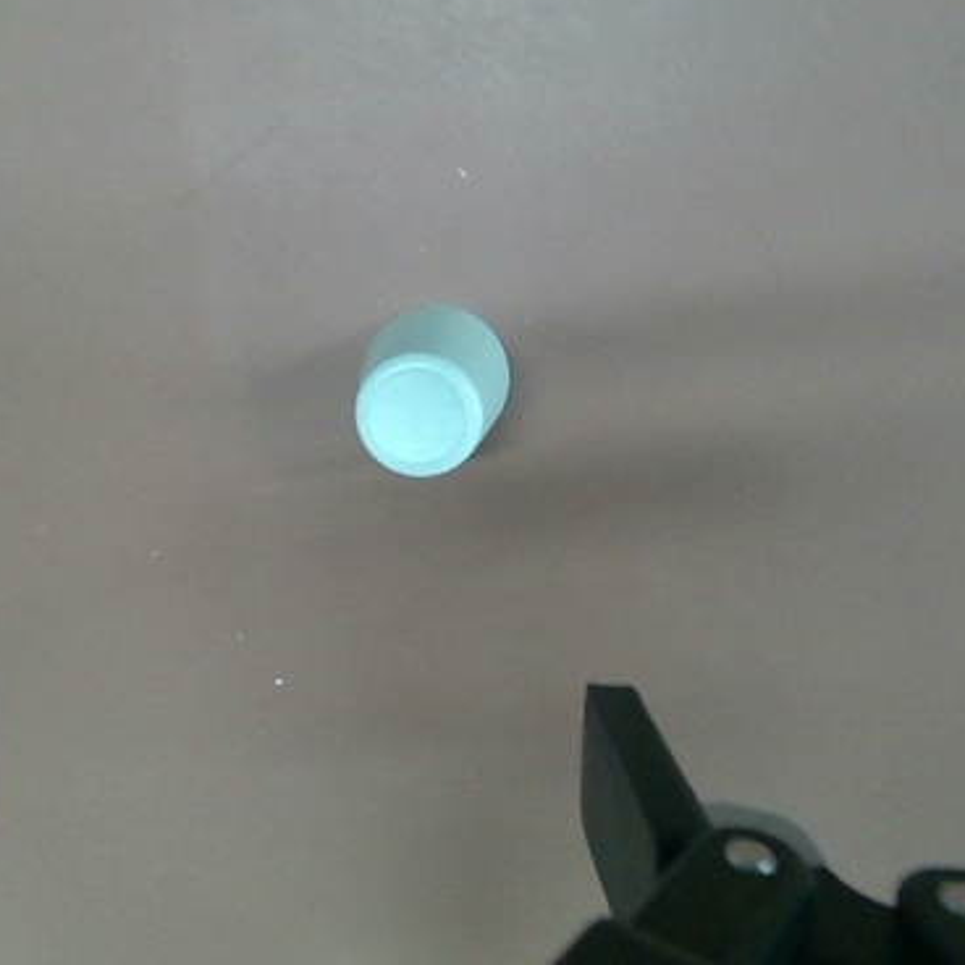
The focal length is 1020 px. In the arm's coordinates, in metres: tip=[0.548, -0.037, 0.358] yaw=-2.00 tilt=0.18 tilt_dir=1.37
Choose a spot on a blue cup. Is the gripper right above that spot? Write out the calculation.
Blue cup: at (436, 373)
Where the gripper would land: (444, 376)
Gap right in the picture ≈ -0.004 m
Gap up in the picture ≈ 0.001 m
Picture right, in the arm's axes = (cos(yaw), sin(yaw)) = (cos(-2.00), sin(-2.00)) = (-0.416, -0.909)
Picture up, in the arm's axes = (-sin(yaw), cos(yaw)) = (0.909, -0.416)
Move = gap right × picture right + gap up × picture up = -0.004 × (-0.416, -0.909) + 0.001 × (0.909, -0.416) = (0.003, 0.003) m
Target = tip + move = (0.548, -0.037) + (0.003, 0.003) = (0.551, -0.034) m
Length of the move = √(0.003² + 0.003²) = 0.004 m
Lined up (within 0.02 m)? 0.004 < 0.02, so yes
